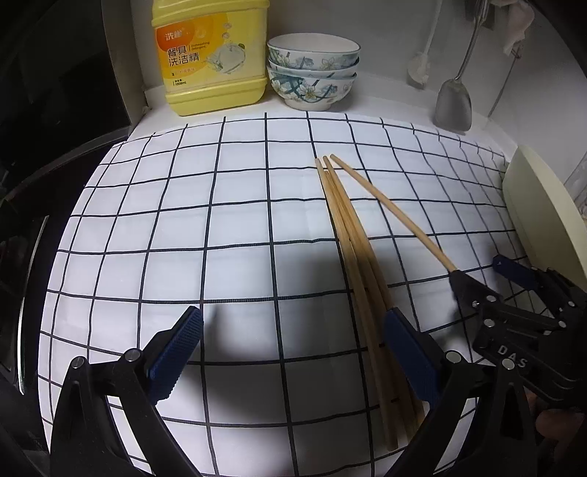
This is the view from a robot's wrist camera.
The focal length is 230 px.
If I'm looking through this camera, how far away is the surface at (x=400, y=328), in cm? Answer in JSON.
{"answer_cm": 8.9}

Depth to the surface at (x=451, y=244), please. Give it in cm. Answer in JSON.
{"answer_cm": 16.6}

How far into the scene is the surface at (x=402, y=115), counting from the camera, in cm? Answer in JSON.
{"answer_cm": 29.4}

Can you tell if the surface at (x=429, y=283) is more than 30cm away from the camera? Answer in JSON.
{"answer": false}

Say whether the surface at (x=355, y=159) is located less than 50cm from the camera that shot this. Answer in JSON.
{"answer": true}

